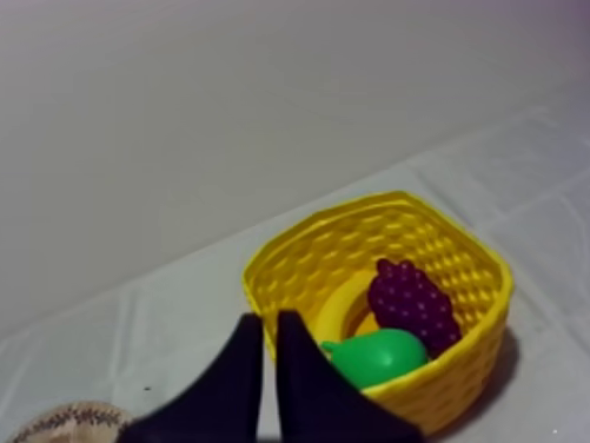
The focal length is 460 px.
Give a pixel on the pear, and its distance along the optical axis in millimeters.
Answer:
[379,356], 328 millimeters

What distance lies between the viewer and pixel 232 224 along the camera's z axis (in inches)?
27.19

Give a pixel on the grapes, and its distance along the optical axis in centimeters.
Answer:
(411, 301), 39.0 centimeters

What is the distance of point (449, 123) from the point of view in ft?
2.257

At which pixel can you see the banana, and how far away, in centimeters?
(342,309), 41.9 centimeters

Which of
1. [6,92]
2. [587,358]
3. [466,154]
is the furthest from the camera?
[466,154]

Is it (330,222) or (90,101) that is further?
(90,101)

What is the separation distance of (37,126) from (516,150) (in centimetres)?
68.2

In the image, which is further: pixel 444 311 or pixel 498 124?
pixel 498 124

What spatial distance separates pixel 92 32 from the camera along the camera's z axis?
526mm

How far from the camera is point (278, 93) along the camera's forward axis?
62.0 cm

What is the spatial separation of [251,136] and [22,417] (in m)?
0.510

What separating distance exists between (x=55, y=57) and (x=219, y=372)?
59.3 centimetres

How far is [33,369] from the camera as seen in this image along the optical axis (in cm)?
57.9

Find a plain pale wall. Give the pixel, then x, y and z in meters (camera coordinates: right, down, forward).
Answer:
(114, 117), at (-0.247, -0.144, 0.583)

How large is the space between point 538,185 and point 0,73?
731mm

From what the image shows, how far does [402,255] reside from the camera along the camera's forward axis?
459 millimetres

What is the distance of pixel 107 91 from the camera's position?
1.855 ft

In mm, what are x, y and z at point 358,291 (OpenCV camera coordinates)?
(61, 67, 436)

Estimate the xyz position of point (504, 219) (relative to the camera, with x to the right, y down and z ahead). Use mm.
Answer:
(245, -2, 495)

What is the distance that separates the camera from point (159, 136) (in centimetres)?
61.0
